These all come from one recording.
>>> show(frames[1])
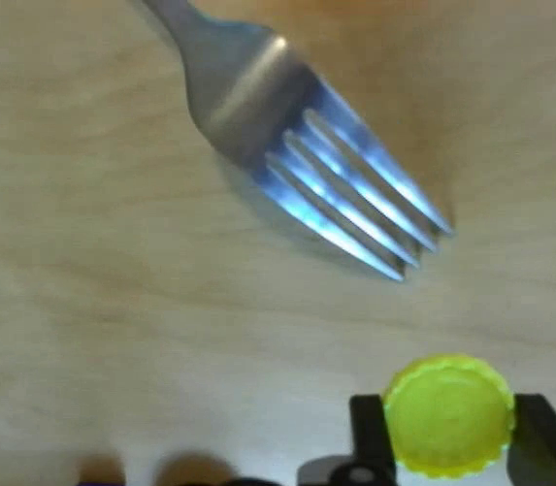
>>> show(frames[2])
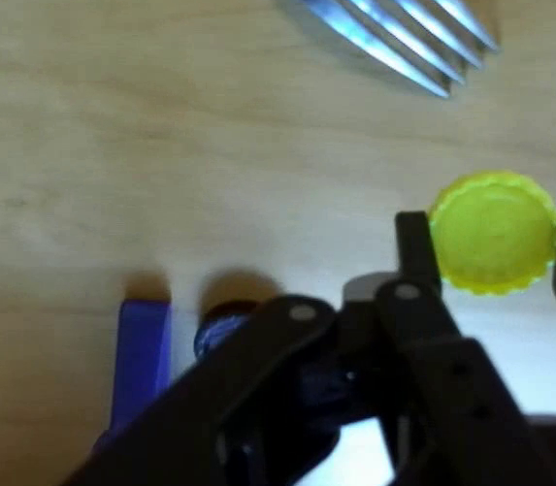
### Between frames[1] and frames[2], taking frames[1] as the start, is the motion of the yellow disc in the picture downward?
No

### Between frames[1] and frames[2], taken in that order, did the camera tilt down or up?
Down

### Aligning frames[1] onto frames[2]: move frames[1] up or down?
Up

